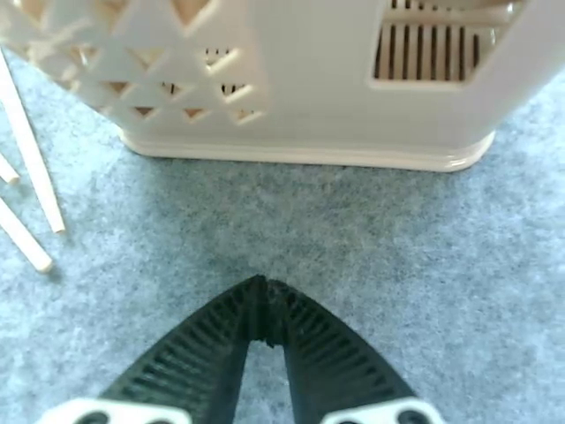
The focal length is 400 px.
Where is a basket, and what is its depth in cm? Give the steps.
Pixel: (300, 97)
Endpoints: (59, 85), (544, 85)
Span in the image = 544 − 59 = 485 px
Physical span ≈ 12.4 cm
Depth = focal length × physical span ÷ span in the image = 400 × 12.4 ÷ 485 = 10.2 cm
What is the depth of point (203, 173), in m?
0.154
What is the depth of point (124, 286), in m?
0.148
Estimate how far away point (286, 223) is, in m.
0.147
